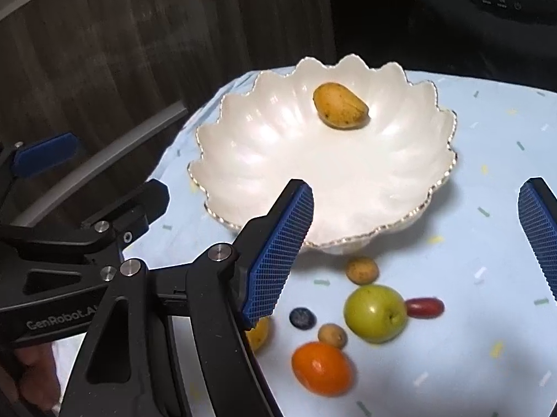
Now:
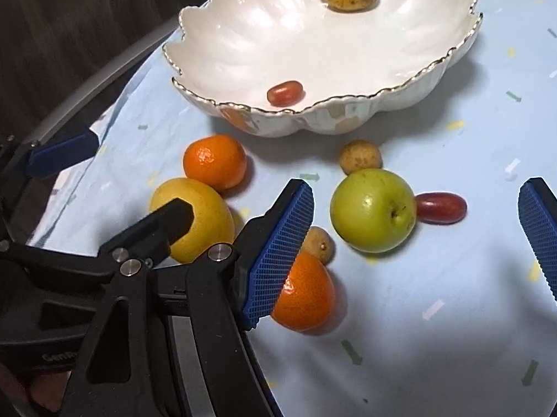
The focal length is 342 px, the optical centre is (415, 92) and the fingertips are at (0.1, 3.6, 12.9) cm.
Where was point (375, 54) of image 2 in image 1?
[368, 174]
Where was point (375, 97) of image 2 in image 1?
[374, 232]
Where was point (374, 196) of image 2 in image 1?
[377, 306]
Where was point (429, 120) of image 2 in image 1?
[414, 236]
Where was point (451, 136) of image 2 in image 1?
[432, 249]
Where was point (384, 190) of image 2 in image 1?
[384, 302]
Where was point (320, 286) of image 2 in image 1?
[336, 364]
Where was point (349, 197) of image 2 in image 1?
[358, 306]
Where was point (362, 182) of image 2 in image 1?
[367, 296]
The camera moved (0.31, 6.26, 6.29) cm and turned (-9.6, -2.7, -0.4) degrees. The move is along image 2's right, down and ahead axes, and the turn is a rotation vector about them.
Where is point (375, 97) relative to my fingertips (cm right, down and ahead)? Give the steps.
In image 1: (374, 232)
Lens distortion: too large to triangulate
Depth by eye: about 19.6 cm
Right of the camera = (x - centre x) * depth / focal length = (375 - 415) * 19.6 / 342 = -2.3 cm
Down from the camera = (y - centre y) * depth / focal length = (97 - 92) * 19.6 / 342 = 0.3 cm
From the fingertips = (right, down, depth) - fingertips = (-2.3, 0.3, 19.6) - (0.1, 3.6, 12.9) = (-2.4, -3.3, 6.7) cm
Is that point where the fingertips would close? no
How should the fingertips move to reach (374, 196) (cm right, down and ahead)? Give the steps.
In image 1: (377, 306)
Lens distortion: too large to triangulate
Depth by eye: about 16.6 cm
Right of the camera: about -2.0 cm
Down from the camera: about 5.3 cm
From the fingertips = (right, down, depth) - fingertips = (-2.0, 5.3, 16.6) - (0.1, 3.6, 12.9) = (-2.1, 1.7, 3.7) cm
Is that point where the fingertips would close? no
